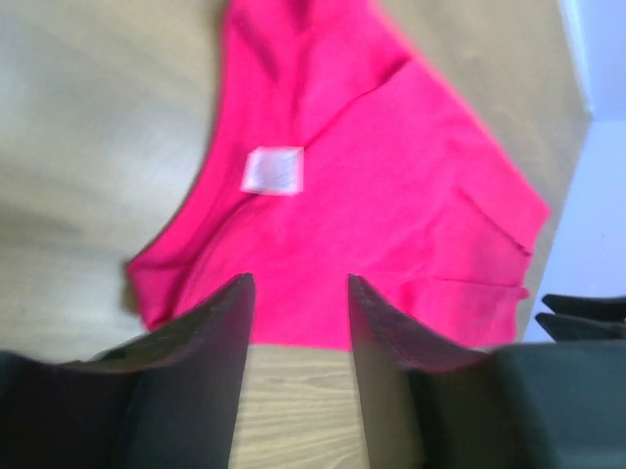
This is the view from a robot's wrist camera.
Input: If we only count the gripper's forward direction, how far is the small white label at 272,171 from the fingertips? Roughly is fine.
Output: 93 mm
Input: In which lateral direction, left or right, does the small white label at 272,171 sit relative to the gripper?
Output: left
Input: how much further does the gripper need to advance to be level with the red fabric at 414,204
Roughly is fine.
Output: 170 mm
Input: For the red fabric at 414,204, what's the left/right correction for the gripper? Roughly is fine.
Output: right: 99 mm
